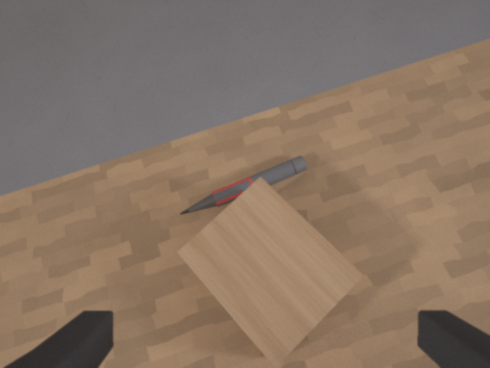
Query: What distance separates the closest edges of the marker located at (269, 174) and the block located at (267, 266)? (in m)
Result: 0.007 m
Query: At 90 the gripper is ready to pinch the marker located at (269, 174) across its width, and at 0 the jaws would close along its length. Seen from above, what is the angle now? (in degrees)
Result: 22 deg
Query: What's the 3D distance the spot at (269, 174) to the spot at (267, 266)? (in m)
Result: 0.079 m
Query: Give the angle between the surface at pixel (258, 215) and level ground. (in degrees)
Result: 0 deg
